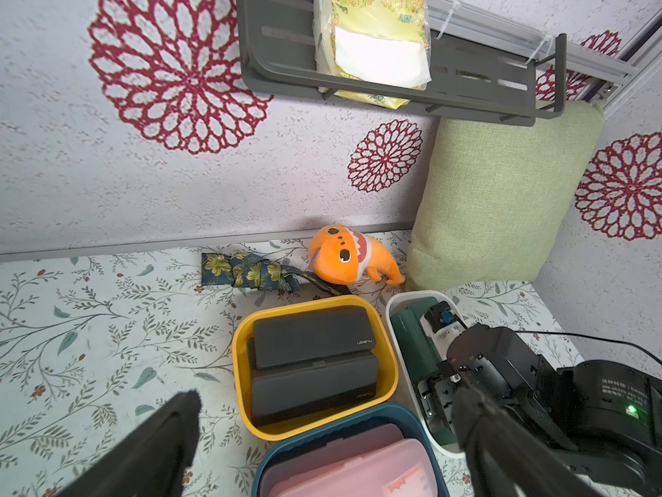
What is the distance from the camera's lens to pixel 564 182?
1.860 feet

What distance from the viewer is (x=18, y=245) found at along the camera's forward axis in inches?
17.85

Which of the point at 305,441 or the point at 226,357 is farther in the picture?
the point at 226,357

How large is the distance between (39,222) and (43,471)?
0.321 metres

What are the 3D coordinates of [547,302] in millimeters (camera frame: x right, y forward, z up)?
(594, 763, -139)

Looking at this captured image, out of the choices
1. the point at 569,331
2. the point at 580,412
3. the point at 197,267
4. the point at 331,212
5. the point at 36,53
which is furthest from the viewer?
the point at 569,331

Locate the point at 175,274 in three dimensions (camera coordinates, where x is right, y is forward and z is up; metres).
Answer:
(-0.270, 0.494, -0.043)

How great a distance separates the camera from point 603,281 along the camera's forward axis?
25.83 inches

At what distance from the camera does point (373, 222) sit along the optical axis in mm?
713

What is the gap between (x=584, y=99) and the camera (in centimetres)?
62.7

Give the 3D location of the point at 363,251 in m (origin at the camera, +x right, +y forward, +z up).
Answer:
(0.061, 0.531, -0.006)

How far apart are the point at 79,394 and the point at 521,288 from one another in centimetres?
88.1

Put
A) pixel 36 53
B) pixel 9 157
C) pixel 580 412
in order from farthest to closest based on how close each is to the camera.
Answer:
pixel 9 157, pixel 36 53, pixel 580 412

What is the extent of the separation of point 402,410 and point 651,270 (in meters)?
0.622

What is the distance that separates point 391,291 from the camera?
23.35 inches

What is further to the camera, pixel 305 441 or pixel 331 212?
pixel 331 212

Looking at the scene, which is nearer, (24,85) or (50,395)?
(24,85)

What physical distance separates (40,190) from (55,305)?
15.7 centimetres

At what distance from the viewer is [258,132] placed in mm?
442

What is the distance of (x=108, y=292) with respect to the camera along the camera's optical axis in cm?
45.0

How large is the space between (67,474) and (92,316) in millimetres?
185

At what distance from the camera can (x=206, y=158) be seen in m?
0.445

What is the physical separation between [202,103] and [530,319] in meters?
0.779
